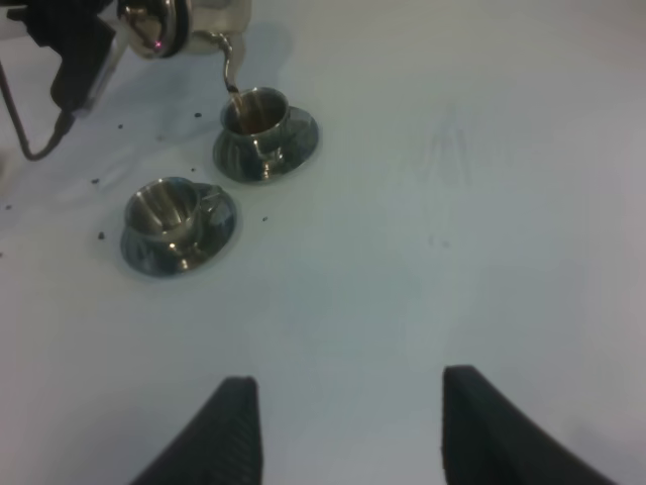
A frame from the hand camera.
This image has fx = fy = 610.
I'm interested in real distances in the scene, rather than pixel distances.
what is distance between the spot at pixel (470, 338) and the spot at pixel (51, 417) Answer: 11.5 inches
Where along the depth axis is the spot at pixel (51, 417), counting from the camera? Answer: 16.7 inches
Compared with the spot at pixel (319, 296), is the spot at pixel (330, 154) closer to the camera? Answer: no
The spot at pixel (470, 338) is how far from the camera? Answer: 15.9 inches
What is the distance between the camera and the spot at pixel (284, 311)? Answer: 17.6 inches
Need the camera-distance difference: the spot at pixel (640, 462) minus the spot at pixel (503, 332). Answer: -2.5 inches
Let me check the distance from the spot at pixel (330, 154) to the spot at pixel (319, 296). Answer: 6.0 inches
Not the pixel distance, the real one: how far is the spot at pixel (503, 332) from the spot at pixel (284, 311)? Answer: 6.1 inches
